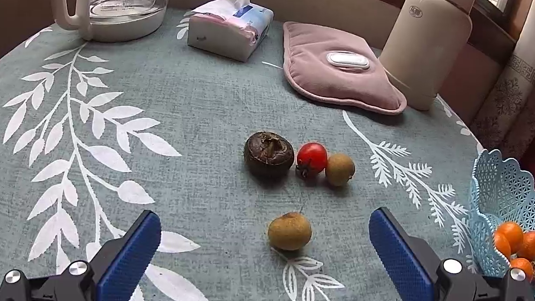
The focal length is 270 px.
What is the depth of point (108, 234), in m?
0.14
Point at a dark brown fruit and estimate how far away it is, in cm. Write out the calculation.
Pixel: (268, 153)
Opposite edges: (244, 144), (290, 167)
Apparent size = √((290 - 244)² + (167 - 144)²) = 51 px
True size ≈ 4.1 cm
Distance from the camera = focal length · true size / apparent size = 270 · 4.1 / 51 = 21.7 cm
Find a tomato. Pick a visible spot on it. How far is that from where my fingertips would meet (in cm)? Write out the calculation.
Where the fingertips would meet: at (264, 205), depth ≈ 13.1 cm
Tomato: at (311, 157), depth ≈ 21.5 cm
Forward = object depth - fingertip depth = 21.5 - 13.1 = 8.4 cm
Right of the fingertips ≈ 3.9 cm
Down from the fingertips ≈ -1.7 cm
Total distance = √(forward² + right² + down²) = √(8.4² + 3.9² + (-1.7)²) = 9.4 cm
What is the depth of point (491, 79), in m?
0.70
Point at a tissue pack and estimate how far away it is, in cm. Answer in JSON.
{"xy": [227, 26], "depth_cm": 32.7}
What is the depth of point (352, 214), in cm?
20.4
